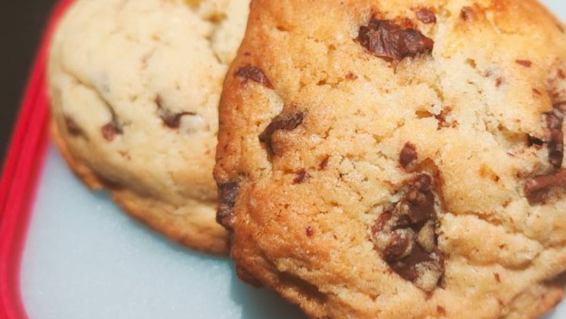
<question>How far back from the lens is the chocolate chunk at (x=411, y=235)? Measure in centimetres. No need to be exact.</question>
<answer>The depth is 17 centimetres.</answer>
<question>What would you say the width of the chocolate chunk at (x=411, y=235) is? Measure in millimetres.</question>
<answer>Probably around 12 millimetres.</answer>
